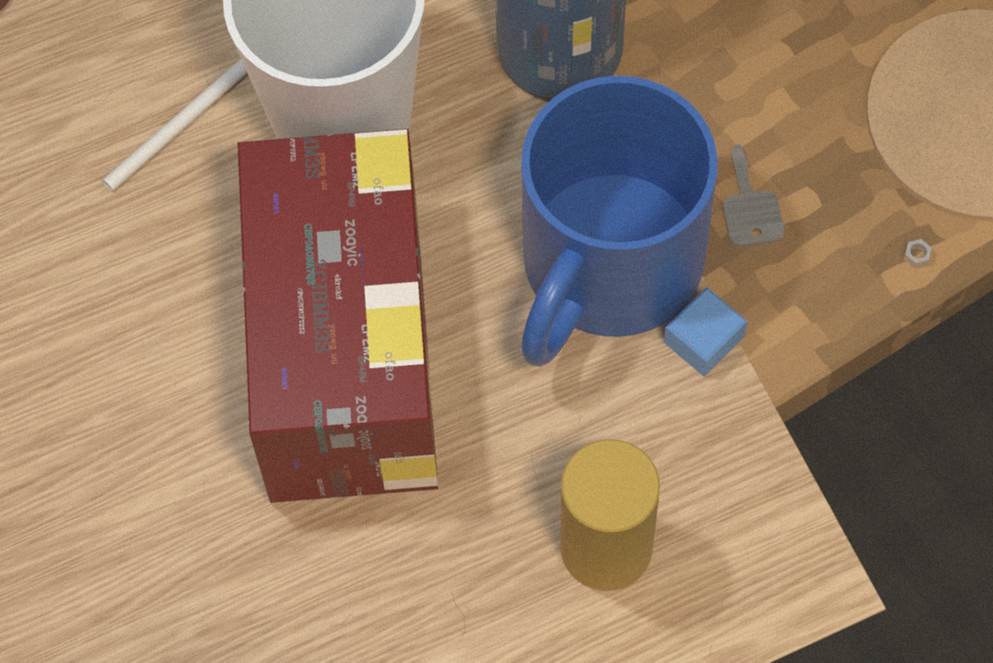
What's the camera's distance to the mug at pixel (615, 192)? ~1.003 m.
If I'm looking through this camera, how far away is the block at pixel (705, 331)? ~0.963 m.
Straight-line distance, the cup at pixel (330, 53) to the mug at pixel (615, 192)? ~0.130 m.
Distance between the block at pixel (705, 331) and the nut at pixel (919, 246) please ~0.101 m.
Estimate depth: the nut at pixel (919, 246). ~0.994 m.
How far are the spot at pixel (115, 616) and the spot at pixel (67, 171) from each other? ~0.194 m.
